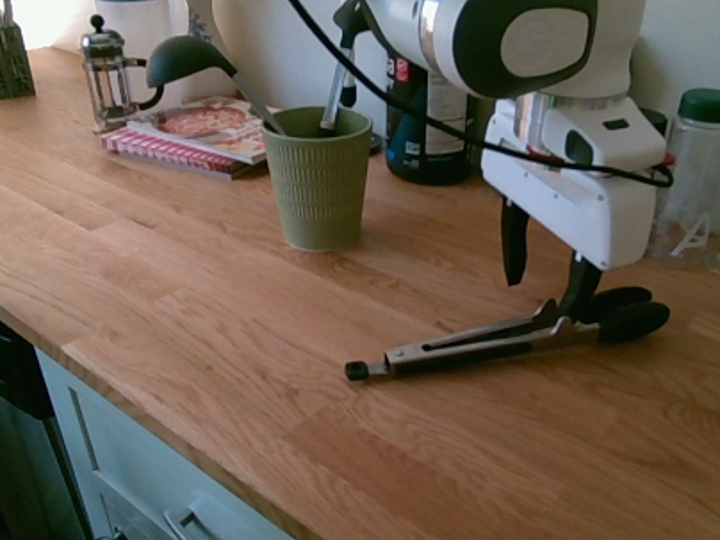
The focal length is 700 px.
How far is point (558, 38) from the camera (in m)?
0.467
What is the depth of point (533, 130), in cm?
55.7
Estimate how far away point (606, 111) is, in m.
0.535
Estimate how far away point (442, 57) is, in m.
0.482
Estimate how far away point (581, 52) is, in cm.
48.3
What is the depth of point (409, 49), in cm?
52.6
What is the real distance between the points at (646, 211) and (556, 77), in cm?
12.7
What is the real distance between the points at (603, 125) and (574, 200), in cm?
6.6
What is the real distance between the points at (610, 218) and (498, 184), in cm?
16.5
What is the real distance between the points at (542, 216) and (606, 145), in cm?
11.2
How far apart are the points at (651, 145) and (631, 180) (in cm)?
2.9
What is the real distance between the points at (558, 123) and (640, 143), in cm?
6.2
